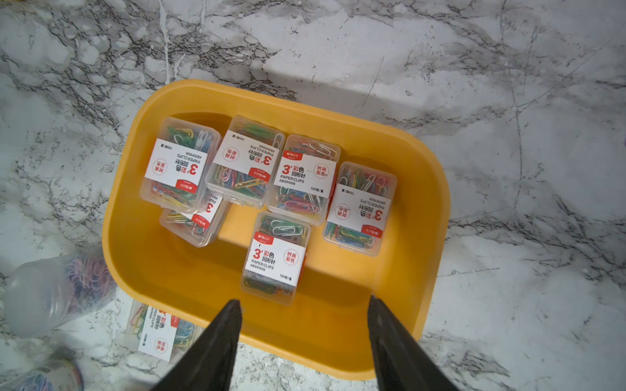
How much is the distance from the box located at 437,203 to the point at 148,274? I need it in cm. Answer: 23.1 cm.
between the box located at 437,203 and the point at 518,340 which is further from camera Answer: The point at 518,340.
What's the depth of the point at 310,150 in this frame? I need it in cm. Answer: 19.4 cm.
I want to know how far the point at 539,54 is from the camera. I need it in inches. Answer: 8.5 in.
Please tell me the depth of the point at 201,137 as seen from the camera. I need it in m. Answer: 0.187 m.
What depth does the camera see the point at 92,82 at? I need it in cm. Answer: 26.0 cm.
